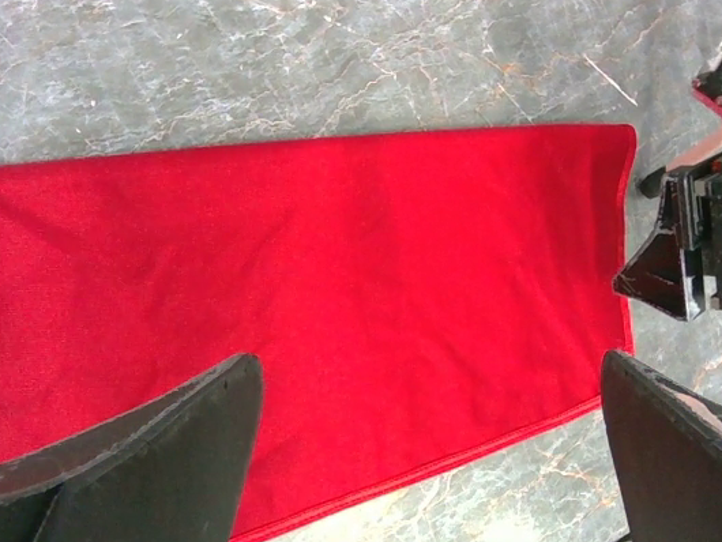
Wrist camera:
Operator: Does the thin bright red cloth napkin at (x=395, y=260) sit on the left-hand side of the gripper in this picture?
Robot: yes
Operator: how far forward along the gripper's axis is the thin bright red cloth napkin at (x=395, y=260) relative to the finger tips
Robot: 178 millimetres
